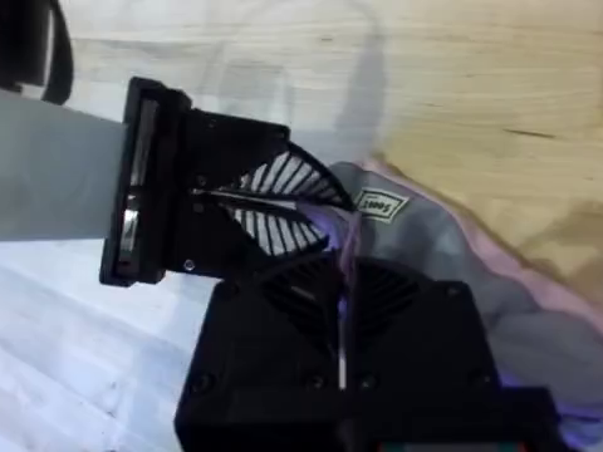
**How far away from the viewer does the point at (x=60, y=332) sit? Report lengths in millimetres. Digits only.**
512

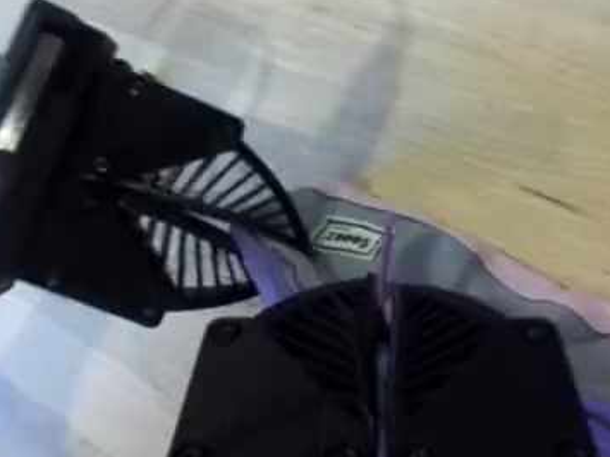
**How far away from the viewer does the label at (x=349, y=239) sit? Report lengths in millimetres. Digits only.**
279

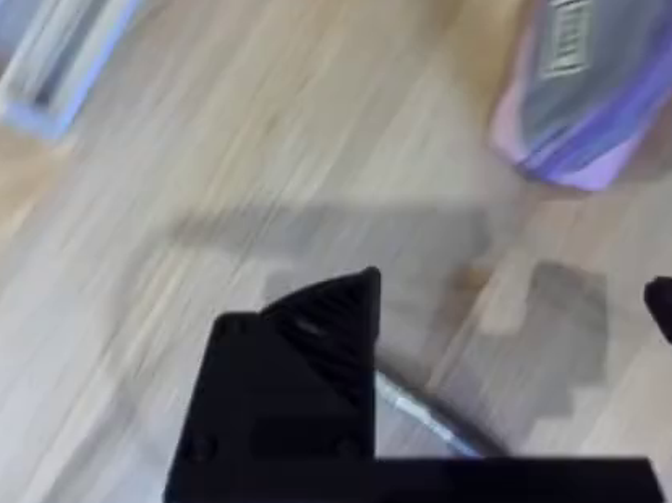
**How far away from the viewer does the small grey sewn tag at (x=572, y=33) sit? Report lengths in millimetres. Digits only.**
277

